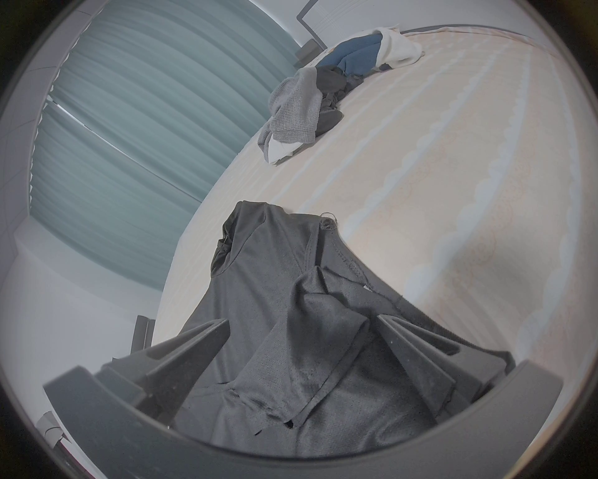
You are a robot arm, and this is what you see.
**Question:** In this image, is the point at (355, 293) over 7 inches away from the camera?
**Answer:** no

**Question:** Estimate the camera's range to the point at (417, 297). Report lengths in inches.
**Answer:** 3.4

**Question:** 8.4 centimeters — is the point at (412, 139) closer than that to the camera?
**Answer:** no

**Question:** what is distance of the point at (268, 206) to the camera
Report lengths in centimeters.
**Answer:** 24.2

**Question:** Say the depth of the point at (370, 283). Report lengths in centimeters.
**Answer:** 11.3

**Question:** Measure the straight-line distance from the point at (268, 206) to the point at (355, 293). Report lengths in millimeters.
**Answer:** 181

